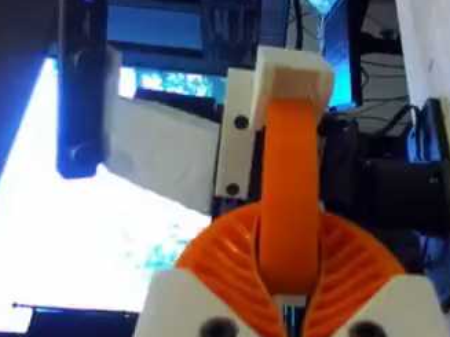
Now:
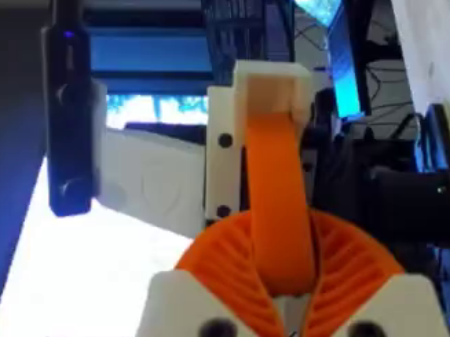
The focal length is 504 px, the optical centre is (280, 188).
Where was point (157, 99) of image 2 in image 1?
[139, 73]
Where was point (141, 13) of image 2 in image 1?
out of view
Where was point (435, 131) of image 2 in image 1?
[431, 124]
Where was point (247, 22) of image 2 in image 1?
[242, 3]
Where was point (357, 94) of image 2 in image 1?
[349, 85]
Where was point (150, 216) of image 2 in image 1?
[155, 180]
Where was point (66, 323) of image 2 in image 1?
[34, 291]
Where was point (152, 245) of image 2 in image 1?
[127, 219]
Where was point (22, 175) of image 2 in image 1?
out of view
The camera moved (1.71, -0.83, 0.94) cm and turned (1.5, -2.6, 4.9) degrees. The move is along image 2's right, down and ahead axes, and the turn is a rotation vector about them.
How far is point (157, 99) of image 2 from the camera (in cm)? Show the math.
Match in image 1: (139, 73)
Lens distortion: small
Without the rotation = (139, 73) rotated by (-1.5, 2.6, -4.9) degrees = (155, 99)
Disparity in x = 155 - 157 = -2 px, too small to triangulate
Estimated depth ≈ 303.2 cm
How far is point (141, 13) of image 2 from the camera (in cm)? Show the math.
Match in image 1: out of view, so can't triangulate
Estimated depth ≈ 309.0 cm
